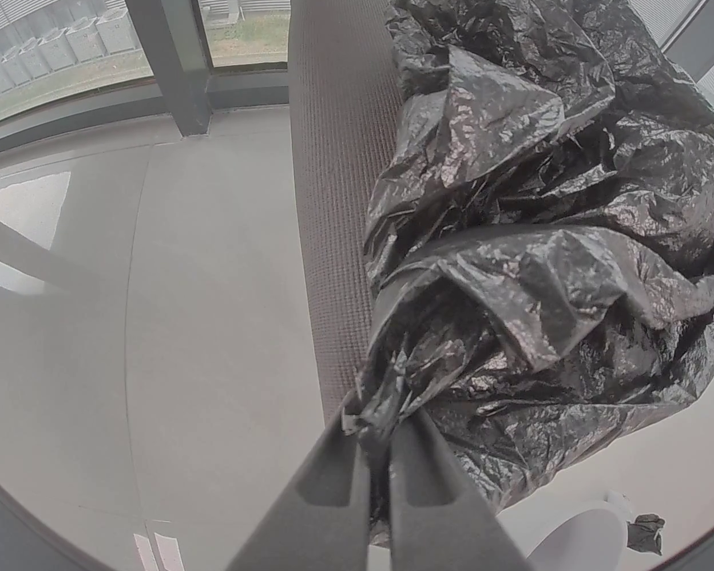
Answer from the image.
I need to know: is pixel 222,326 nearer the camera than pixel 301,4 is? Answer yes or no.

No.

When you look at this picture and think about how far things are from the camera, which would you say is nearer, pixel 282,112 or pixel 96,261?

When pixel 282,112 and pixel 96,261 are compared by distance to the camera, the closer is pixel 96,261.

Find the depth of pixel 264,399.

The camera is separated from pixel 264,399 by 49.1 cm.

